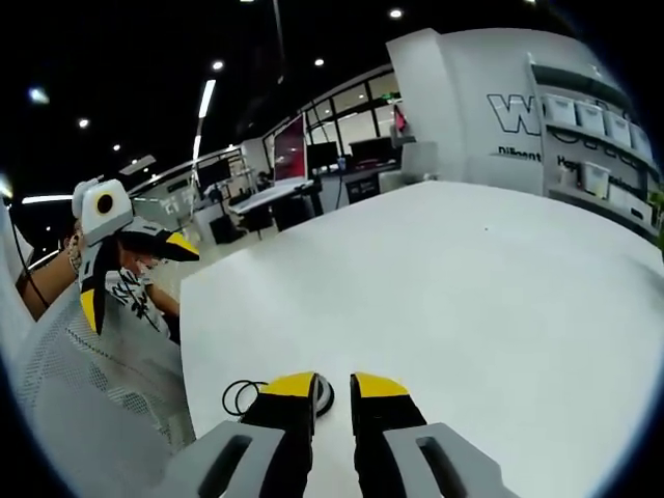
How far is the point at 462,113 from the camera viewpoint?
1603 millimetres

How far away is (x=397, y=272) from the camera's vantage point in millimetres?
325

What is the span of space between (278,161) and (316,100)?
12.190 feet

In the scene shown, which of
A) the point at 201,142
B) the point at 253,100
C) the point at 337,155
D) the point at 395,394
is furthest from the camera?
the point at 201,142

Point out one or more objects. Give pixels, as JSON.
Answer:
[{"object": "ring", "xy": [241, 394]}]

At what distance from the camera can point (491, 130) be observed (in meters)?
1.522

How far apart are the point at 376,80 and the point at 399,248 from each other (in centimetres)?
372.1

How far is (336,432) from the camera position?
13.6cm

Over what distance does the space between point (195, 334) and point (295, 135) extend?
659 millimetres

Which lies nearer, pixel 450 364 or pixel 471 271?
pixel 450 364

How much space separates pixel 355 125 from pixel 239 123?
2.445 m

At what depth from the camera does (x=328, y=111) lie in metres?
3.489

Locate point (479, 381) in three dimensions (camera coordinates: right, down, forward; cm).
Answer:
(12.7, 10.3, 14.2)

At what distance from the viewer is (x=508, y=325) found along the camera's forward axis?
0.181m

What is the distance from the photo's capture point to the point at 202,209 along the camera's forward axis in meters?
3.134

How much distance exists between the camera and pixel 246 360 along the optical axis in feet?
0.720

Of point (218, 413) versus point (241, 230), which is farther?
point (241, 230)

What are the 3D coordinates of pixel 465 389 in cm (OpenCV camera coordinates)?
(11.1, 10.7, 14.1)
